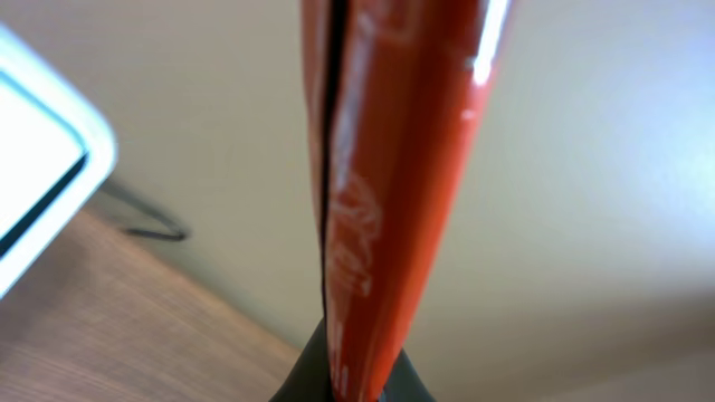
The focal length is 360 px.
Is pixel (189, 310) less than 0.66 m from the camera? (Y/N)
Y
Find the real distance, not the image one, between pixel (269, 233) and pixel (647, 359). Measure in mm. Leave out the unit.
673
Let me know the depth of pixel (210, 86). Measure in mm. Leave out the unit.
216
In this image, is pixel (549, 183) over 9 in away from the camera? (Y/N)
Y
